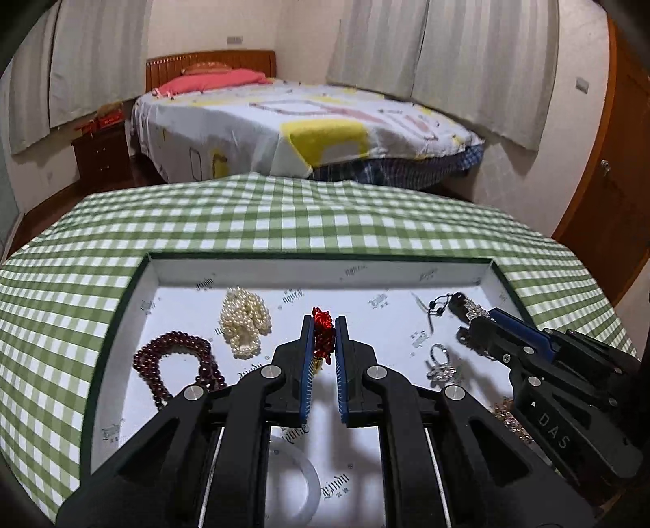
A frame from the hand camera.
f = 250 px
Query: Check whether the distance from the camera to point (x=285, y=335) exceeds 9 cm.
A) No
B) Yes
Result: B
